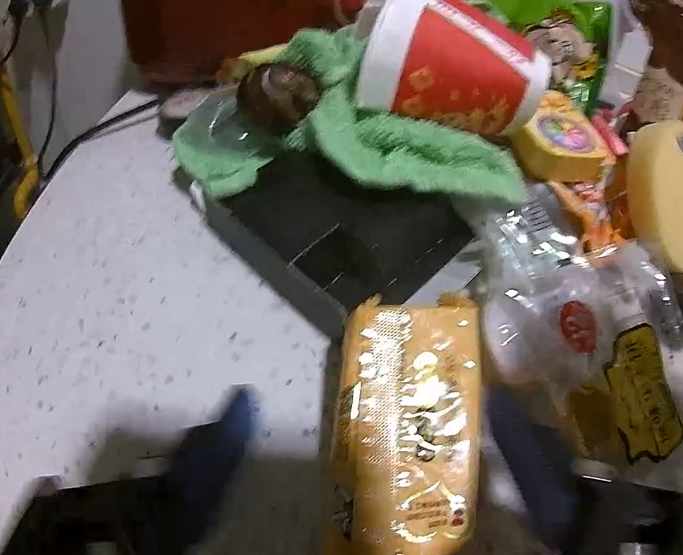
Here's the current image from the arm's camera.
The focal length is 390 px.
Prompt: Looking at this photo, what's the depth of the surface at (544, 97), in millimetres? Roughly is fine.
Response: 182 millimetres

Prompt: Looking at this photo, what's the depth of the surface at (501, 152), in millimetres? Roughly is fine.
Response: 158 millimetres

Prompt: Looking at this photo, what's the depth of the surface at (318, 161), in millimetres? Roughly is fine.
Response: 167 millimetres

Prompt: Looking at this photo, what's the depth of the surface at (453, 235), in millimetres? Roughly is fine.
Response: 152 millimetres

Prompt: Looking at this photo, what's the depth of the surface at (344, 177), in millimetres? Roughly is fine.
Response: 159 millimetres

Prompt: Looking at this photo, what's the depth of the surface at (525, 483), in millimetres? Roughly is fine.
Response: 75 millimetres

Prompt: Guess how far the surface at (569, 203) is from the lens. (in millimetres) Roughly is fine.
Response: 160 millimetres

Prompt: The surface at (453, 235) is how far from the surface at (525, 483), in millimetres? Roughly is fine.
Response: 101 millimetres

